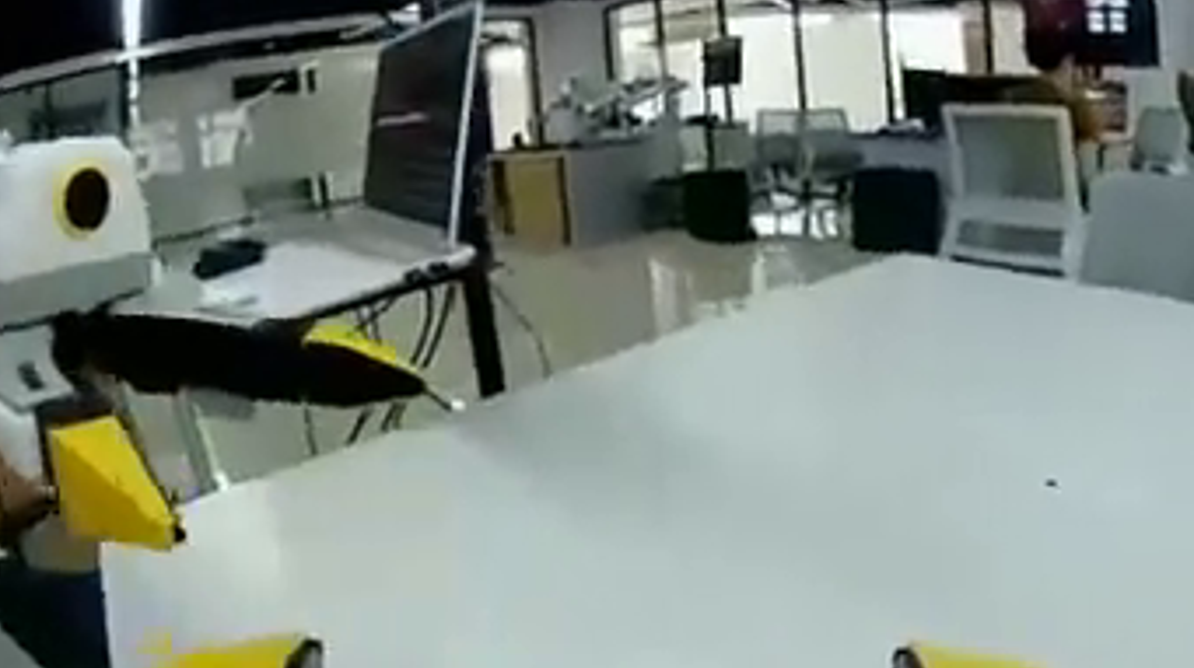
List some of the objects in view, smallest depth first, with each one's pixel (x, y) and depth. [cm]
black computer monitor: [428, 148], 74.3 cm
white office chair: [1013, 201], 202.8 cm
black trash bin: [891, 208], 387.0 cm
black computer monitor: [723, 57], 470.3 cm
black trash bin: [716, 204], 480.1 cm
gray chair: [831, 152], 496.1 cm

